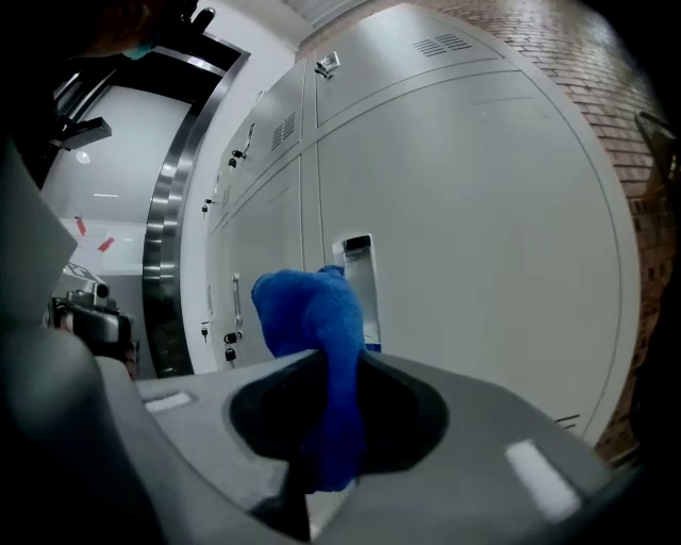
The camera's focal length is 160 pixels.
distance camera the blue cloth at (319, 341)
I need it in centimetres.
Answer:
It's 10.1 cm away.
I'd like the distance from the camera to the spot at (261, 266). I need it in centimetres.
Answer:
The spot at (261, 266) sits about 24.7 cm away.
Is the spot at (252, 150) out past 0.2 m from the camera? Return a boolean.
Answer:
true
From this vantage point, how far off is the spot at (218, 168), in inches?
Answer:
I'd estimate 21.2 in.
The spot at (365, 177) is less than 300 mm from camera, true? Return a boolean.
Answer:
true
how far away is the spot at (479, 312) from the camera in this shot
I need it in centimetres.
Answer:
Roughly 9.0 cm from the viewpoint.
